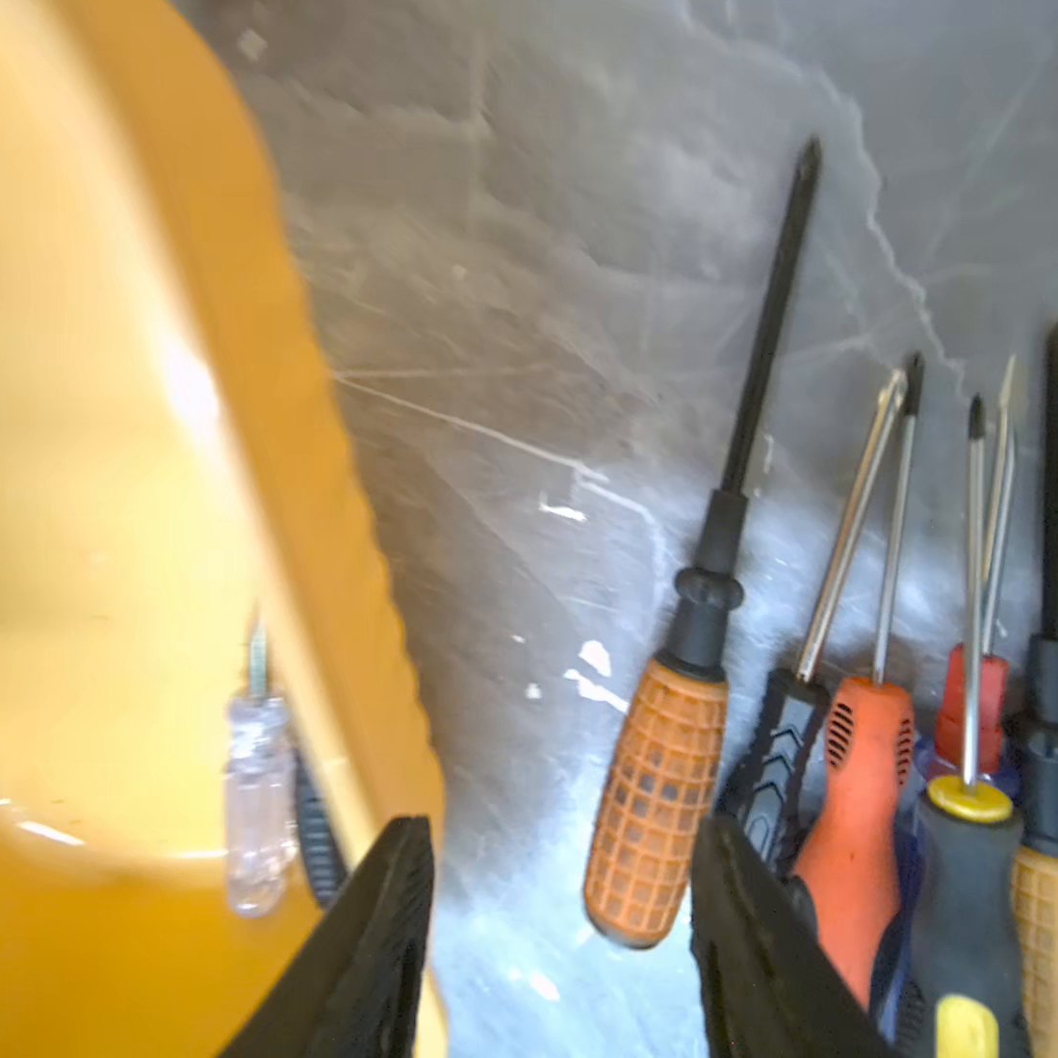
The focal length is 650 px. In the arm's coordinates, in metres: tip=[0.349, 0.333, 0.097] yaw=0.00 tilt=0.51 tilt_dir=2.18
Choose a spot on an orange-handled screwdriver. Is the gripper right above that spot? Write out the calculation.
Orange-handled screwdriver: pixel (655, 792)
Spot straight below the gripper: (633, 690)
Offset right in the picture ~ 0.007 m
Offset up in the picture ~ -0.020 m
Picture right, in the arm's axes = (cos(yaw), sin(yaw)) = (cos(0.00), sin(0.00)) = (1.000, 0.000)
Picture up, in the arm's axes = (-sin(yaw), cos(yaw)) = (0.000, 1.000)
Move = offset right * picture right + offset up * picture up = 0.007 * (1.000, 0.000) + (-0.020) * (0.000, 1.000) = (0.007, -0.020) m
Target = tip + move = (0.349, 0.333) + (0.007, -0.020) = (0.356, 0.313) m
Length of the move = sqrt(0.007**2 + (-0.020)**2) = 0.021 m
Lined up (within 0.02 m)? 0.021 >= 0.02, so no
